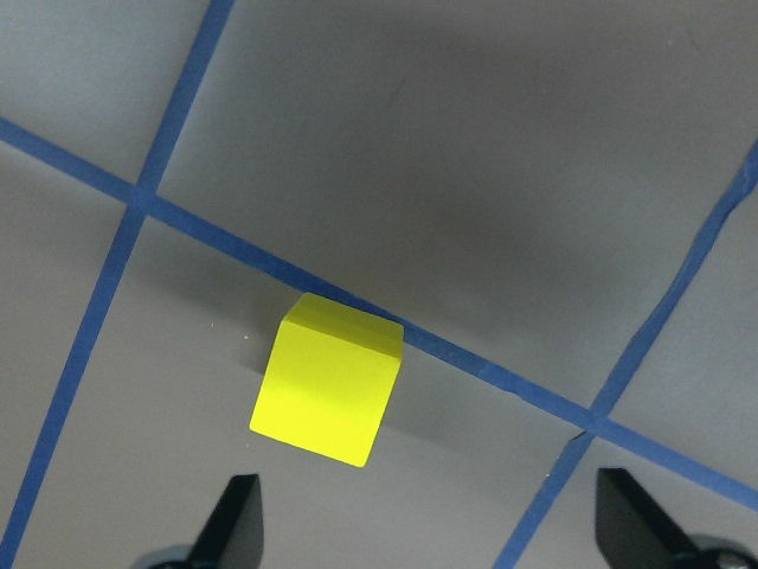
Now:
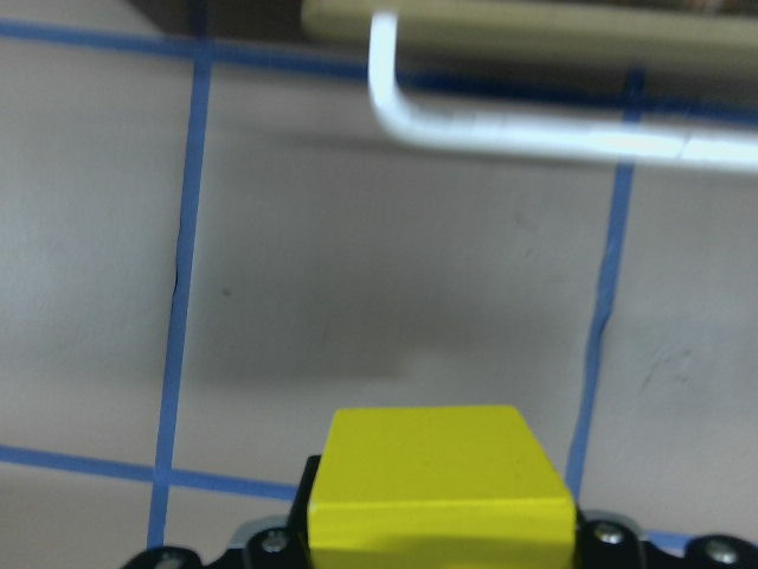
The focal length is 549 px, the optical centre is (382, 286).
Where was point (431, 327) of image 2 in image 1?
[528, 130]
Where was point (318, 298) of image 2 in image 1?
[401, 40]
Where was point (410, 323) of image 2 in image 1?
[504, 114]
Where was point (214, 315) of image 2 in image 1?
[264, 18]
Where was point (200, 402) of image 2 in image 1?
[213, 125]
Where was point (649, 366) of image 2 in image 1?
out of view
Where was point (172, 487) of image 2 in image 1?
[148, 220]
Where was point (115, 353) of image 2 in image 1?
[126, 25]
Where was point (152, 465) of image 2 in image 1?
[132, 182]
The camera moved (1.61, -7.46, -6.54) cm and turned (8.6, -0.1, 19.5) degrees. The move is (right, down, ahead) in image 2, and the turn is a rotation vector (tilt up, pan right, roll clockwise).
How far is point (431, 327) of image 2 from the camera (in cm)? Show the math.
In image 1: (528, 130)
Lens distortion: small
Without the rotation = (528, 130) rotated by (-8.6, 0.1, -19.5) degrees = (479, 176)
Disparity in y = 176 - 327 = -151 px
Pixels from centre = 176 - 286 = -110 px
Depth = (focal length · move down - pixels from centre · move ahead) / disparity = (549 · (-7.46) - (-110) · (-6.54)) / (-151) = (-4095.54 - 719.4) / (-151) = -4814.94 / (-151) = 31.9 cm
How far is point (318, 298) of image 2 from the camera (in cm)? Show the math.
In image 1: (401, 40)
Lens distortion: small
Without the rotation = (401, 40) rotated by (-8.6, 0.1, -19.5) degrees = (336, 139)
Disparity in y = 139 - 298 = -159 px
Pixels from centre = 139 - 286 = -147 px
Depth = (focal length · move down - pixels from centre · move ahead) / disparity = (549 · (-7.46) - (-147) · (-6.54)) / (-159) = (-4095.54 - 961.38) / (-159) = -5056.92 / (-159) = 31.8 cm
